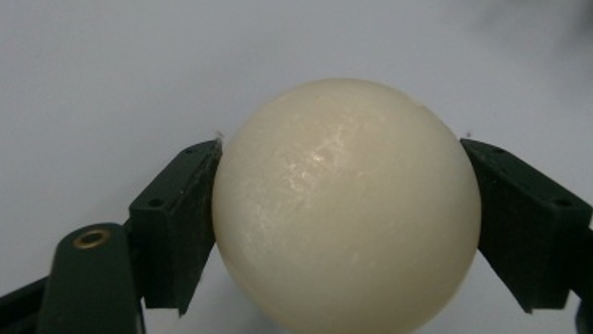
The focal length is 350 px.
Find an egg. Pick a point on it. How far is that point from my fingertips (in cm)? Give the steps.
Where the fingertips would meet: pixel (331, 165), depth ≈ 11.4 cm
Egg: pixel (347, 202), depth ≈ 7.2 cm
Ahead = object depth - fingertip depth = 7.2 - 11.4 = -4.2 cm
Right of the fingertips ≈ 0.0 cm
Down from the fingertips ≈ 0.5 cm
Straight-line distance = √(ahead² + right² + down²) = √((-4.2)² + 0.0² + 0.5²) = 4.2 cm
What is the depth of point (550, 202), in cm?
6.7
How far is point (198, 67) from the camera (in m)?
0.191
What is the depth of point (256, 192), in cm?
7.6
